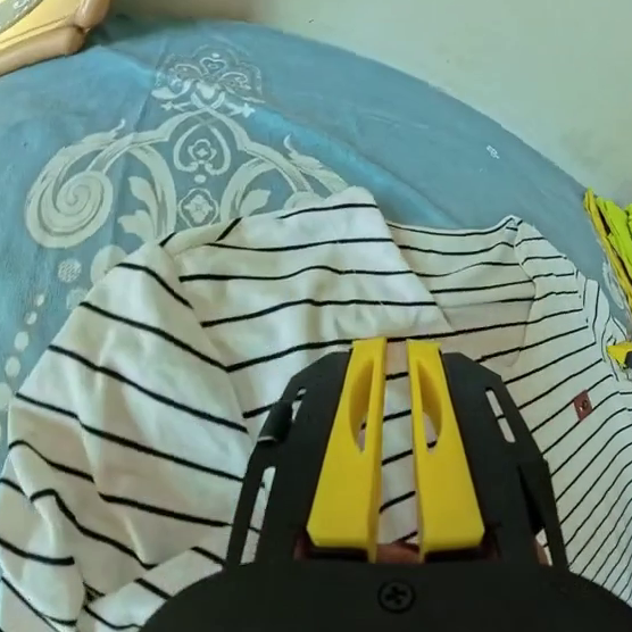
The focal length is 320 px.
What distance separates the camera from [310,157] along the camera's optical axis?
0.383 m

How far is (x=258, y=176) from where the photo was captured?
0.344m

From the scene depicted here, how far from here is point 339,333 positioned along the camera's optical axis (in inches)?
10.96

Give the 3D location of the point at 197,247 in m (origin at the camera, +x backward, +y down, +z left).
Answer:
(-0.260, -0.057, 0.099)

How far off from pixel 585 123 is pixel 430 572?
1250mm

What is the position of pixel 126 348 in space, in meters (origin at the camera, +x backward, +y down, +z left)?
(-0.204, 0.018, 0.130)

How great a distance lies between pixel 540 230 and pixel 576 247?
7.70 inches

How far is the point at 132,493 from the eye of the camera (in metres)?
0.166

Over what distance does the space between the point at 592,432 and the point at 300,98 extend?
71.3 cm

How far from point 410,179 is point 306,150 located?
0.156m

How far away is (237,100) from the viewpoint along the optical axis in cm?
36.8

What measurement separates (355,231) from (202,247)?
14.8 centimetres

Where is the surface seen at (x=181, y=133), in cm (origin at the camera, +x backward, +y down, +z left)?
(-33.4, -21.0, 16.5)

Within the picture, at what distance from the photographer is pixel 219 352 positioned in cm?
24.0

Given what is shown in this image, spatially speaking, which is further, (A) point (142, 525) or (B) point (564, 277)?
(B) point (564, 277)

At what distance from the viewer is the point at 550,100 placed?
64.8cm

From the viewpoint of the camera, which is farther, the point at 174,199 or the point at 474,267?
the point at 474,267

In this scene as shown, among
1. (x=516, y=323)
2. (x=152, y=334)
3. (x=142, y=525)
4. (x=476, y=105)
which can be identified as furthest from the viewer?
(x=476, y=105)

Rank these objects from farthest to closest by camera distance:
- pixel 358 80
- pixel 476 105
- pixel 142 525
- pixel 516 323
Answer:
pixel 476 105 → pixel 358 80 → pixel 516 323 → pixel 142 525

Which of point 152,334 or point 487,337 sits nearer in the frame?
point 152,334

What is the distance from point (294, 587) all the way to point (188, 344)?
199mm

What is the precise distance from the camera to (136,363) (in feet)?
0.661

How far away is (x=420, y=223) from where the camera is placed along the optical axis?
15.54 inches
